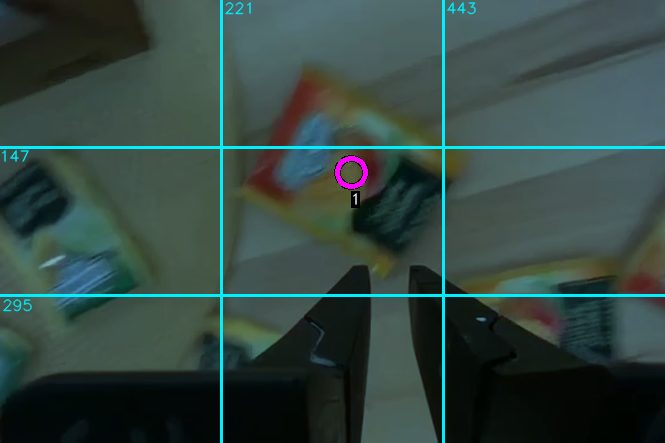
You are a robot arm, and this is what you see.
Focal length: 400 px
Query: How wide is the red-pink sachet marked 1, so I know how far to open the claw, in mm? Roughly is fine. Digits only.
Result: 77
